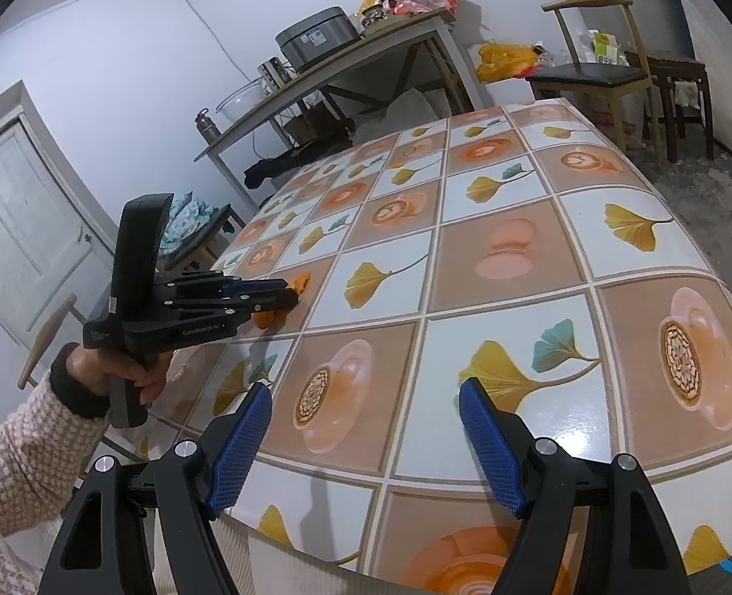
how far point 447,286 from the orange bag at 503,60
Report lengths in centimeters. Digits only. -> 194.5
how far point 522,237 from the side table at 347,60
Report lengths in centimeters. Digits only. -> 93.9
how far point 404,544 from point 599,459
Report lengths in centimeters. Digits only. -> 8.4
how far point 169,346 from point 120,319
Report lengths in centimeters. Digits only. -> 4.3
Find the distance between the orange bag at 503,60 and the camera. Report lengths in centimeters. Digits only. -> 130.5
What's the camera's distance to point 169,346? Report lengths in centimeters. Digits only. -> 17.6
